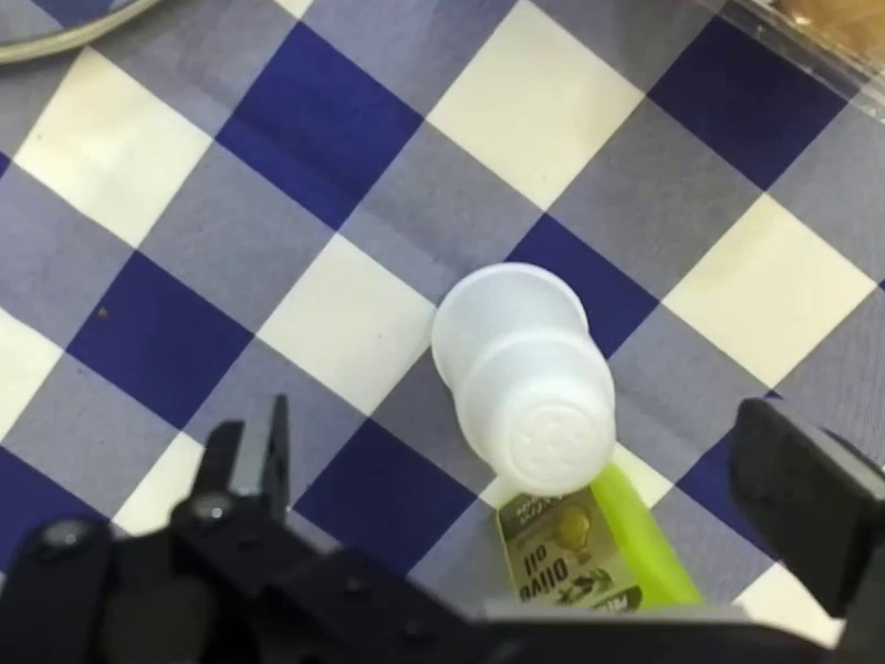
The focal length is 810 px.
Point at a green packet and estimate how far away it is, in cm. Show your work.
Location: (591, 558)
Opposite edges: (514, 583), (661, 531)
Span in the image = √((661 - 514)² + (583 - 531)²) = 156 px
Actual span ≈ 4.1 cm
Depth = focal length × actual span / span in the image = 810 × 4.1 / 156 = 21.3 cm
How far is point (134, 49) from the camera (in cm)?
22.6
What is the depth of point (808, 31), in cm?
18.1
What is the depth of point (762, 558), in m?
0.259
